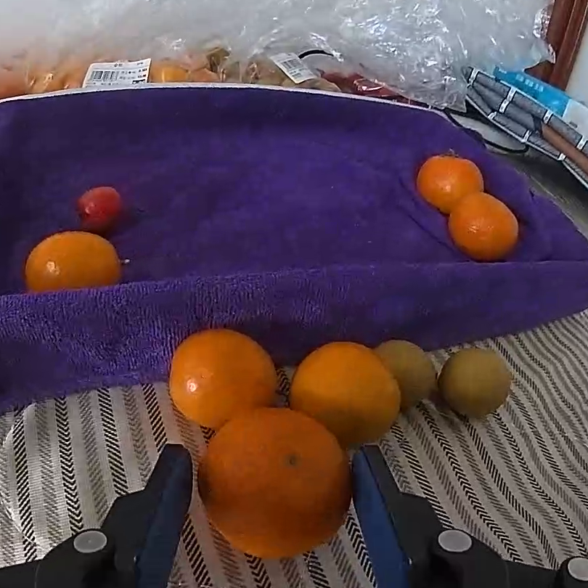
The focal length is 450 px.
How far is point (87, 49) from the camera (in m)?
0.311
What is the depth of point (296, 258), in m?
0.201
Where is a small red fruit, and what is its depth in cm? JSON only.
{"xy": [99, 207], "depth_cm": 18.2}
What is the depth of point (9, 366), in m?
0.122
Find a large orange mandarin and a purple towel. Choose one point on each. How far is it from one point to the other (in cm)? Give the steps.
Large orange mandarin: at (272, 472), depth ≈ 10.3 cm
Purple towel: at (276, 217), depth ≈ 22.1 cm
Offset across the image ≈ 9.4 cm
Depth offset = 22.1 − 10.3 = 11.8 cm
Straight-line distance = √(offset across the image² + depth offset²) = √(9.4² + 11.8²) = 15.1 cm
